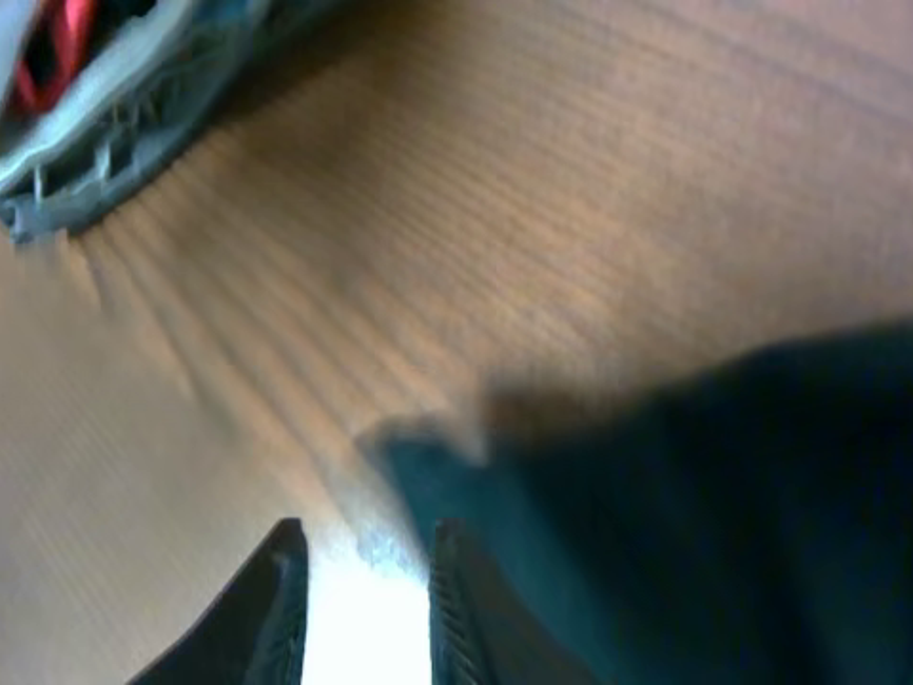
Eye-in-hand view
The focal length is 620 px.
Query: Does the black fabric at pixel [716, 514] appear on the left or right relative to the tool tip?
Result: The answer is right.
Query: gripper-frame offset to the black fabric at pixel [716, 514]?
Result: Go 9.2 cm to the right, 3.9 cm down and 5.8 cm forward.
